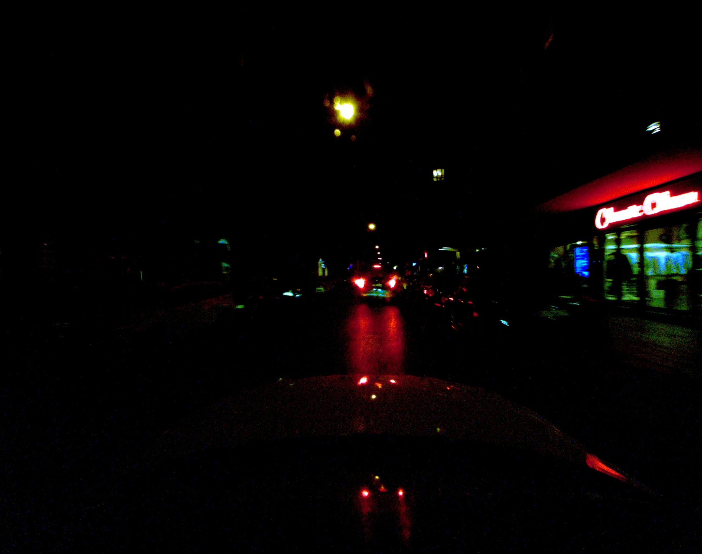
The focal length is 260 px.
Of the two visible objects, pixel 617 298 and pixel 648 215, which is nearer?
pixel 648 215

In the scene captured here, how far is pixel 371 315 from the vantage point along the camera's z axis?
9.13m

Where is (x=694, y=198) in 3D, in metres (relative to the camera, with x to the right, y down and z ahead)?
(7.51, -1.67, 5.82)

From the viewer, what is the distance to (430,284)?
897 centimetres

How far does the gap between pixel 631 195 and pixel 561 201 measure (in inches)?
62.4

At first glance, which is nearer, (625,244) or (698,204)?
(698,204)

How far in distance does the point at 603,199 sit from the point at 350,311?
355 inches

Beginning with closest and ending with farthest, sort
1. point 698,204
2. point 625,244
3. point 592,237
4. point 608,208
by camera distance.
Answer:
point 698,204
point 608,208
point 592,237
point 625,244

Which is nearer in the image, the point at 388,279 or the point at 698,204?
the point at 698,204

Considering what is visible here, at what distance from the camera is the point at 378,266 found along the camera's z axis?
44.6 feet

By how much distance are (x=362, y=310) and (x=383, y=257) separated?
3.89 metres

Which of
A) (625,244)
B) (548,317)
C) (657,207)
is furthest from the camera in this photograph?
(625,244)

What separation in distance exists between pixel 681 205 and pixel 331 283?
20452 millimetres

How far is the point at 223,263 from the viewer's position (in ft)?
53.7

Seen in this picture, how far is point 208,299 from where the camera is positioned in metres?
7.13

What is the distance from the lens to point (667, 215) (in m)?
6.64

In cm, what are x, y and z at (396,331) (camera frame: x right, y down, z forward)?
(109, 146, 695)

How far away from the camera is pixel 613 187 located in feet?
23.2

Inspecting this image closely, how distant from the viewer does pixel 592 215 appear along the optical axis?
28.6 ft

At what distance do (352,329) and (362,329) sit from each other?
0.30 m

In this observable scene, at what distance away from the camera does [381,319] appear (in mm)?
8466

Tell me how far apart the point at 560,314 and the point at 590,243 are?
699 centimetres

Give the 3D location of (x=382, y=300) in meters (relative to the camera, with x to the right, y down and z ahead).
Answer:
(1.35, 1.27, 13.51)
